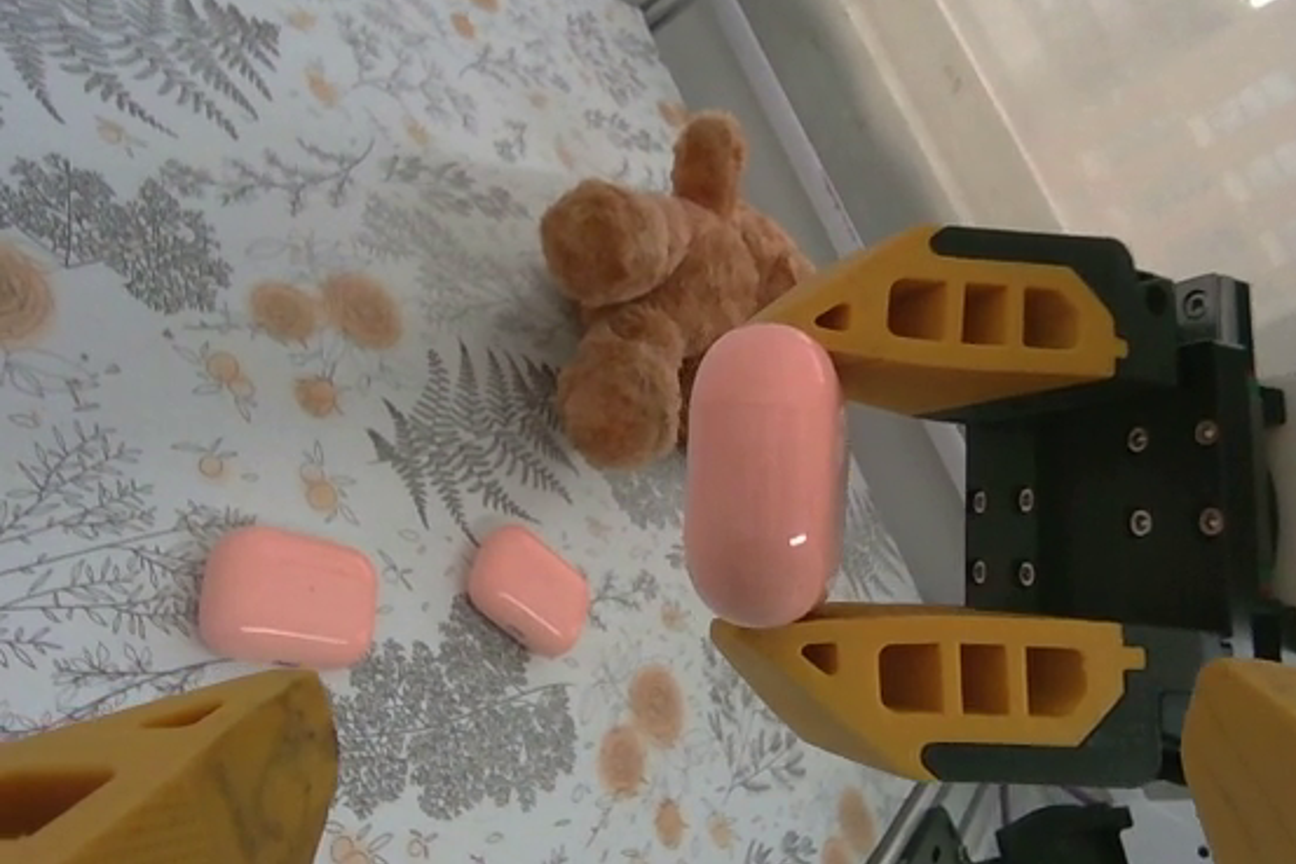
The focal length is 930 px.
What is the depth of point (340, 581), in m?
0.32
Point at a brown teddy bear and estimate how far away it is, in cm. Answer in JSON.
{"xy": [626, 263], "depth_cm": 43.3}
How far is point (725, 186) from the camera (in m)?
0.58
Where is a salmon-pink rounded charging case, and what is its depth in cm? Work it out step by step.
Location: (767, 448)
Opposite edges: (761, 626), (772, 325)
Size in pixels = √((772 − 761)² + (626 − 325)²) = 301 px
Real size ≈ 4.3 cm
Distance = focal length × real size / size in pixels = 930 × 4.3 / 301 = 13.3 cm
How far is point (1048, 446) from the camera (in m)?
0.20
